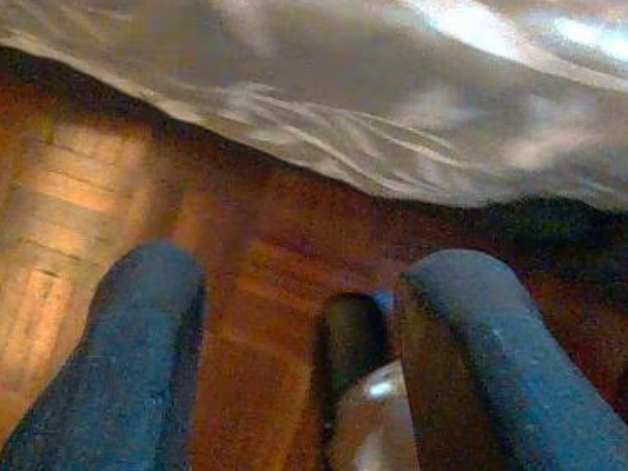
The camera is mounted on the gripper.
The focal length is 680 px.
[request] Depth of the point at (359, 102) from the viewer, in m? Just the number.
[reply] 0.302
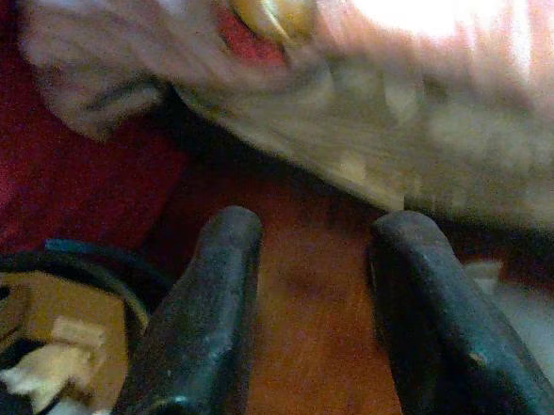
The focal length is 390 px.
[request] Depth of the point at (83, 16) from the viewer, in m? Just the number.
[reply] 0.306
